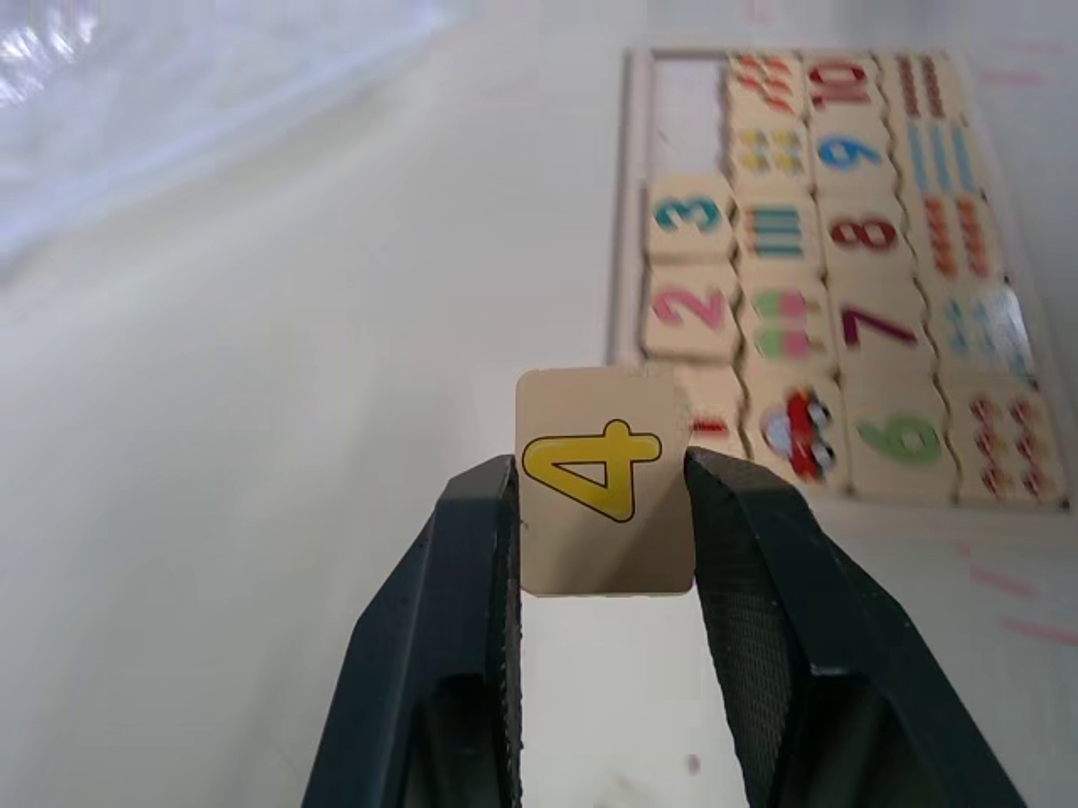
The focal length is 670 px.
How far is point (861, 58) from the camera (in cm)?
25.6
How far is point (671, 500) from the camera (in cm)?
9.8
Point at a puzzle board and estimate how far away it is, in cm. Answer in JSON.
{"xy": [821, 270], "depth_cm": 21.2}
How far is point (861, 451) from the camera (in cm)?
18.4
